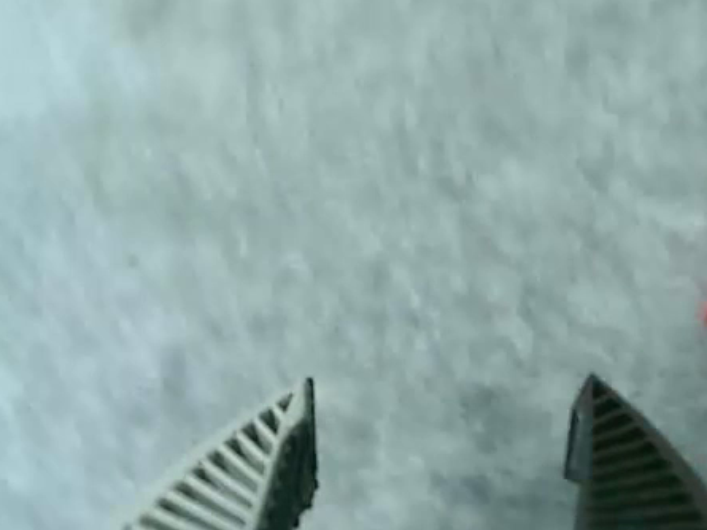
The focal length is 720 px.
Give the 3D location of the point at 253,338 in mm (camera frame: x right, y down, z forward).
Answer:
(-26, 20, 191)

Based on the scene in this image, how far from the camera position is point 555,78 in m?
0.192

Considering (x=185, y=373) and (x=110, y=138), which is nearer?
(x=185, y=373)

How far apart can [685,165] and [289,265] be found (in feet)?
0.342

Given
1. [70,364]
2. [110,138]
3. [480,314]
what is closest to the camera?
[480,314]

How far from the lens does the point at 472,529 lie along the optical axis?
0.538 feet

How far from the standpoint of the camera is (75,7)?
240 mm

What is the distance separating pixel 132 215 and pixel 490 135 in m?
0.104

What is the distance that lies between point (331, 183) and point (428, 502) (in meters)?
0.088

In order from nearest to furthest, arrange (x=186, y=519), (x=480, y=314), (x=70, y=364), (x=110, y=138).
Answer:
(x=186, y=519)
(x=480, y=314)
(x=70, y=364)
(x=110, y=138)

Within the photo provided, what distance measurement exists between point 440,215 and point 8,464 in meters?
0.132

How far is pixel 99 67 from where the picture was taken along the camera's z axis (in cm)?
23.0

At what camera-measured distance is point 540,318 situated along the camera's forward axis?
0.174 metres

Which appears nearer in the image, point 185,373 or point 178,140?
point 185,373

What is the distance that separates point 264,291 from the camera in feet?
0.636

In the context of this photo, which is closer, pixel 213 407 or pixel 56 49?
pixel 213 407

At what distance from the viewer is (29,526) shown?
7.41 inches

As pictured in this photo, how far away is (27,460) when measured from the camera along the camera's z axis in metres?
0.194

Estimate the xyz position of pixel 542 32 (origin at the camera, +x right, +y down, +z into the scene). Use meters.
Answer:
(0.052, -0.064, 0.197)

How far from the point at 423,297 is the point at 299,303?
0.033 meters

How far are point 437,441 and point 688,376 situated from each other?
0.060 metres

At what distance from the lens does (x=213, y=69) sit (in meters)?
0.219

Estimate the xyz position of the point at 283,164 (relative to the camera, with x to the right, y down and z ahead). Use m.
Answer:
(-0.020, -0.028, 0.204)
